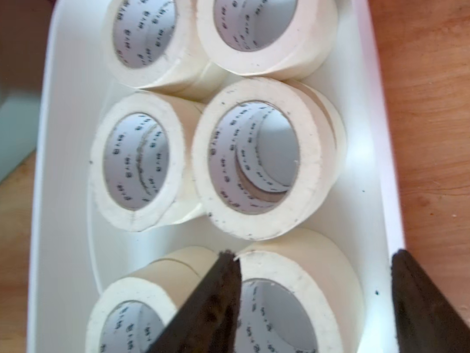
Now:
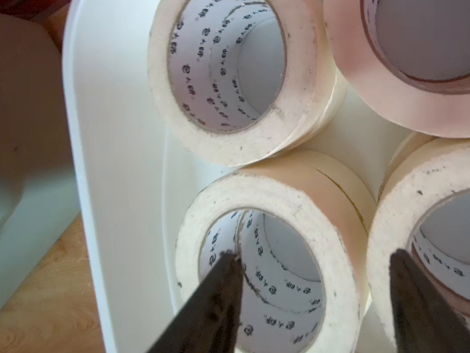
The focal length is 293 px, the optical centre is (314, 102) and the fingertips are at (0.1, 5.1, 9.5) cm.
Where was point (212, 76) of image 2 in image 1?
[148, 43]
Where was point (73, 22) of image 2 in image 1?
out of view
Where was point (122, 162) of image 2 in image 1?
[75, 86]
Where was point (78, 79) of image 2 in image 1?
[60, 28]
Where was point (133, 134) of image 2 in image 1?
[88, 72]
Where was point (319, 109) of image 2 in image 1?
[192, 63]
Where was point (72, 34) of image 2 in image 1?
out of view
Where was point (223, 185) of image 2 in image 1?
[129, 99]
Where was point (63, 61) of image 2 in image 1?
[53, 14]
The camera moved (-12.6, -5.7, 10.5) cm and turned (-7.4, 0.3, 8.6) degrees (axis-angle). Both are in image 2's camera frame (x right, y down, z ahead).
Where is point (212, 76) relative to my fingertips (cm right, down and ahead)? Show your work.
In image 1: (148, 43)
Lens distortion: small
Corrected for the turn = (148, 43) rotated by (7.4, -0.3, -8.6) degrees = (131, 29)
Parallax in x = 131 − 212 = -81 px
Pixels from centre = 131 − 314 = -183 px
Depth = (focal length × move right − pixels from centre × move ahead) ÷ parallax = (293 × (-12.6) − (-183) × 10.5) ÷ (-81) = (-3691.8 − (-1921.5)) ÷ (-81) = -1770.3 ÷ (-81) = 21.9 cm
Right of the camera = (x − centre x) × depth ÷ focal length = (212 − 314) × 21.9 ÷ 293 = -7.6 cm
Down from the camera = (y − centre y) × depth ÷ focal length = (76 − 102) × 21.9 ÷ 293 = -1.9 cm
Offset = (right, down, depth) − fingertips = (-7.6, -1.9, 21.9) − (0.1, 5.1, 9.5) = (-7.7, -7.0, 12.4) cm
Between the fingers? no
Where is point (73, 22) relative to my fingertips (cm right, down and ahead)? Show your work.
In image 1: out of view, so can't triangulate
Depth ≈ 19.2 cm
Right of the camera ≈ -15.9 cm
Down from the camera ≈ -4.9 cm
Offset = (right, down, depth) − fingertips = (-15.9, -4.9, 19.2) − (0.1, 5.1, 9.5) = (-16.0, -10.0, 9.7) cm
Between the fingers? no
